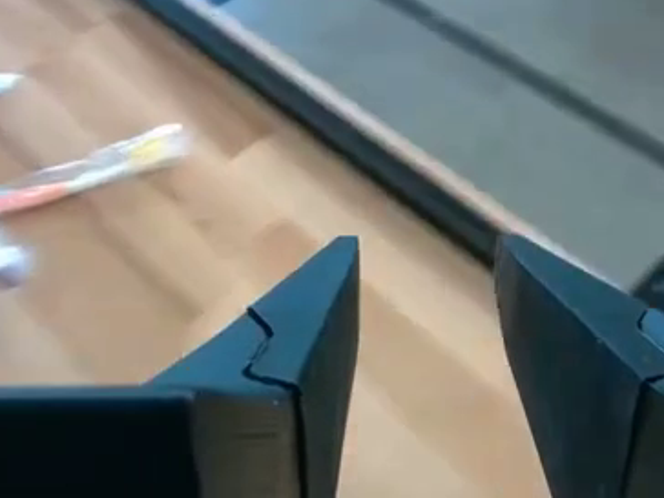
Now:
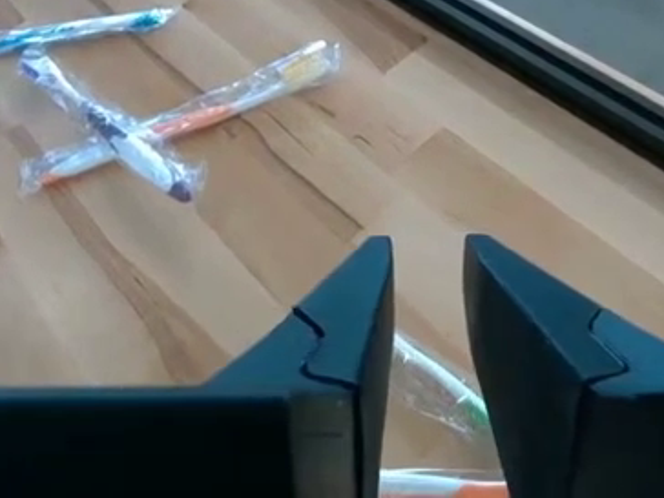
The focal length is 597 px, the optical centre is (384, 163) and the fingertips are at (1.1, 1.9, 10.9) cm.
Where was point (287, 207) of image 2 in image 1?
[121, 294]
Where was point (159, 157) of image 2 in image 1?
out of view
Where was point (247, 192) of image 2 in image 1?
[80, 278]
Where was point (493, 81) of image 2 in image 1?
[335, 175]
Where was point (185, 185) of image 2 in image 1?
[10, 269]
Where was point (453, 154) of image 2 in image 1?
[294, 244]
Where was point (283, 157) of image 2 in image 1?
[121, 242]
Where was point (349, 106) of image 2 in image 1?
[193, 191]
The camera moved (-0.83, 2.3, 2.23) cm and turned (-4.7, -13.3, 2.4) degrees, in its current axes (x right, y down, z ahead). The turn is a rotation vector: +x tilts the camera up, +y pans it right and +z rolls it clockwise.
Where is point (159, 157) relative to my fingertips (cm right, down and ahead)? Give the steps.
Same point in image 1: out of view, so can't triangulate
Estimated depth: about 32.4 cm
Right of the camera = (x - centre x) * depth / focal length = (159 - 384) * 32.4 / 597 = -12.2 cm
Down from the camera = (y - centre y) * depth / focal length = (157 - 163) * 32.4 / 597 = -0.3 cm
From the fingertips = (right, down, depth) - fingertips = (-12.2, -0.3, 32.4) - (1.1, 1.9, 10.9) = (-13.3, -2.2, 21.5) cm
Is that point where the fingertips would close? no
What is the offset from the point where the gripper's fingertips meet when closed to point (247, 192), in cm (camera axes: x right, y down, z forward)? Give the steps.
Same point in image 1: (80, 278)
Lens distortion: small
Corrected for the turn = (80, 278) rotated by (4.7, 13.3, -2.4) degrees = (245, 229)
Disparity in y = 229 - 192 = 37 px
Pixels from centre = 229 - 163 = 66 px
Depth = (focal length * move down - pixels from centre * move ahead) / disparity = (597 * 2.3 - 66 * 2.23) / 37 = (1373.1 - 147.18) / 37 = 1225.92 / 37 = 33.1 cm
Right of the camera = (x - centre x) * depth / focal length = (247 - 384) * 33.1 / 597 = -7.6 cm
Down from the camera = (y - centre y) * depth / focal length = (192 - 163) * 33.1 / 597 = 1.6 cm
From the fingertips = (right, down, depth) - fingertips = (-7.6, 1.6, 33.1) - (1.1, 1.9, 10.9) = (-8.7, -0.3, 22.2) cm
Is that point where the fingertips would close? no
